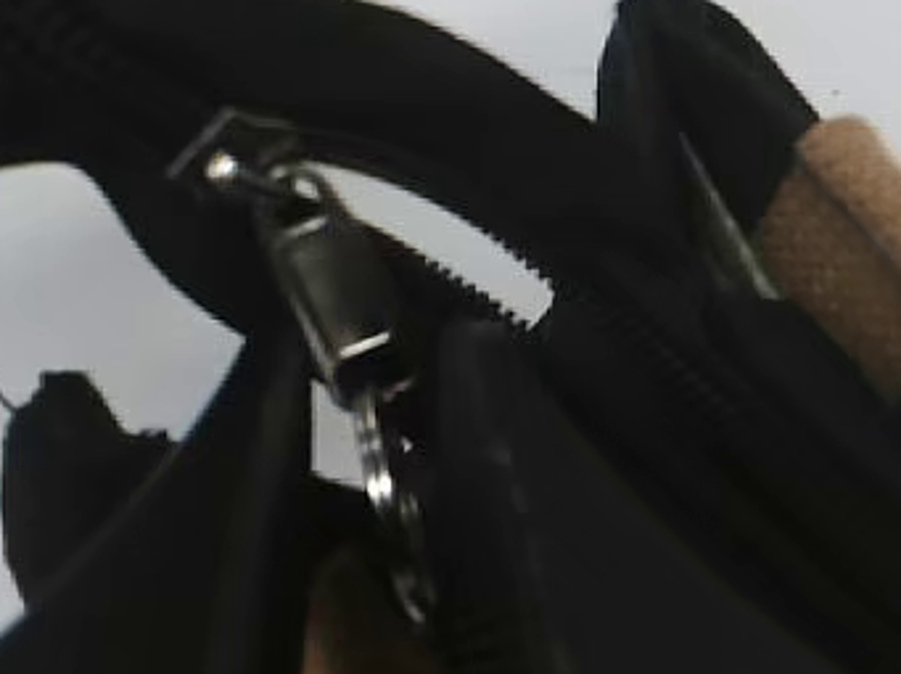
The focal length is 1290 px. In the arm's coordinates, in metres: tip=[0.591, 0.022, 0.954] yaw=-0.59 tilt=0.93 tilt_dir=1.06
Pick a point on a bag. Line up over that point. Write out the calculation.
Bag: pixel (756, 548)
Where the gripper would land: (376, 441)
Gap right in the image ~ 0.035 m
Gap up in the image ~ -0.008 m
Image right, in the arm's axes = (cos(yaw), sin(yaw)) = (cos(-0.59), sin(-0.59)) = (0.831, -0.556)
Image up, in the arm's axes = (-sin(yaw), cos(yaw)) = (0.556, 0.831)
Move = gap right * image right + gap up * image up = 0.035 * (0.831, -0.556) + (-0.008) * (0.556, 0.831) = (0.025, -0.026) m
New position = tip + move = (0.591, 0.022) + (0.025, -0.026) = (0.616, -0.004) m
Length of the move = sqrt(0.025**2 + (-0.026)**2) = 0.036 m
Lined up before moving (within 0.02 m)? 0.036 >= 0.02, so no
